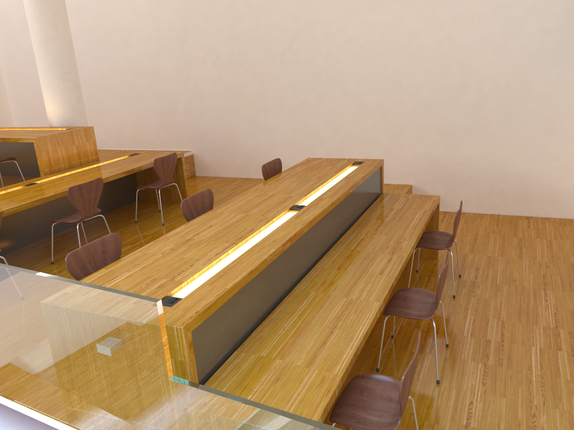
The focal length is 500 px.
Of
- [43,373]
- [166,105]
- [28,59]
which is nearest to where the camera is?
[43,373]

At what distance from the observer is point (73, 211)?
5.28m

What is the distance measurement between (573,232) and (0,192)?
18.0ft

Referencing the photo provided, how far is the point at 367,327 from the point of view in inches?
95.0

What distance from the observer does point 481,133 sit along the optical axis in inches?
218

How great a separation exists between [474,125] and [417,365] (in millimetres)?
3387

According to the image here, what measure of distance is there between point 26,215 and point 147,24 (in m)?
3.45

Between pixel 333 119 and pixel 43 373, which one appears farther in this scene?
pixel 333 119

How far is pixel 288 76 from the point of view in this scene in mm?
6276

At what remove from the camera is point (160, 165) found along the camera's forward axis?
5.02 meters

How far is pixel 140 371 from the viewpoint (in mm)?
1921

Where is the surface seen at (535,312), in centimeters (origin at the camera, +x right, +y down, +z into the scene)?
(180, 71, 360)

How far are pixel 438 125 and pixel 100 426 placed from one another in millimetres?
4780

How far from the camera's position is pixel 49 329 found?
2149 mm

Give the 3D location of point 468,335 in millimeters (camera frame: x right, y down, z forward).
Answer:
(1236, 817, 3378)

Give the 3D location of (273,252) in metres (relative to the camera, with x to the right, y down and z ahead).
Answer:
(-0.07, 0.20, 2.60)

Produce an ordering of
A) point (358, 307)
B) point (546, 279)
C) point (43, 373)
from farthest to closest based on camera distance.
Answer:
1. point (546, 279)
2. point (358, 307)
3. point (43, 373)

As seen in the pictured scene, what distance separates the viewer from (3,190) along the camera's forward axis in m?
4.45

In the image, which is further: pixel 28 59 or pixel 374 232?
pixel 28 59

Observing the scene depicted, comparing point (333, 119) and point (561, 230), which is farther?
point (333, 119)

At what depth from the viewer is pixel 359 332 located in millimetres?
2374

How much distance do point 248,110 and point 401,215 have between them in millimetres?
3333

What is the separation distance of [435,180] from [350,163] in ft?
5.94
